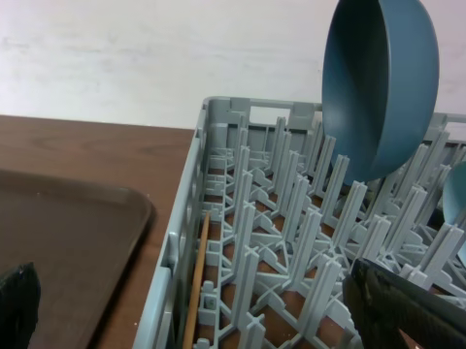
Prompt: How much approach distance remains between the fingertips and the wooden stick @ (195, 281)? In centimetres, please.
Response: 14.1

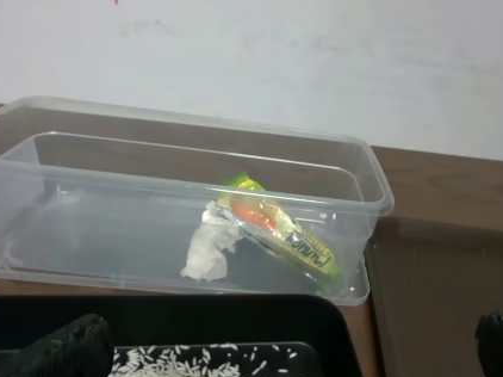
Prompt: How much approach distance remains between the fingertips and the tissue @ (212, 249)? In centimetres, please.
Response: 17.3

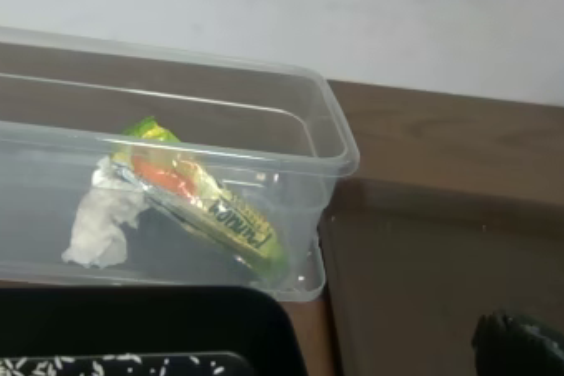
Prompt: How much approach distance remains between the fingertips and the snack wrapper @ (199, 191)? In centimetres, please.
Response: 17.0

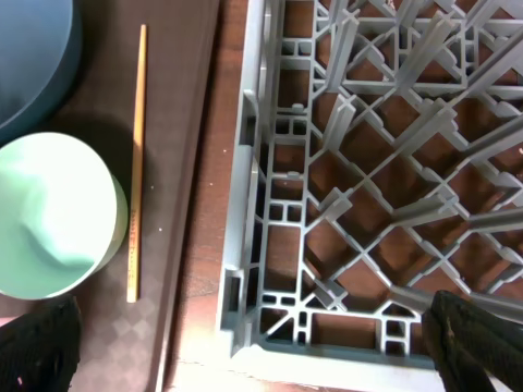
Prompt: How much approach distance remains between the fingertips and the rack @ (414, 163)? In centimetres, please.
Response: 17.5

